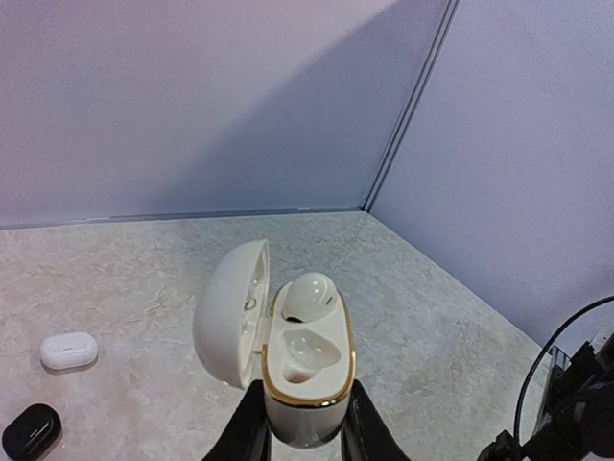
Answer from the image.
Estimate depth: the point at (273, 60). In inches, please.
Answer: 22.8in
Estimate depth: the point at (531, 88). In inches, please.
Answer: 26.3in
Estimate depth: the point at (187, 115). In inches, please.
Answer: 21.1in
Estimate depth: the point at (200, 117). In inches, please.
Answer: 21.8in
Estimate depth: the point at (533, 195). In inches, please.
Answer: 27.5in
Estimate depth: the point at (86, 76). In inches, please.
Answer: 15.1in
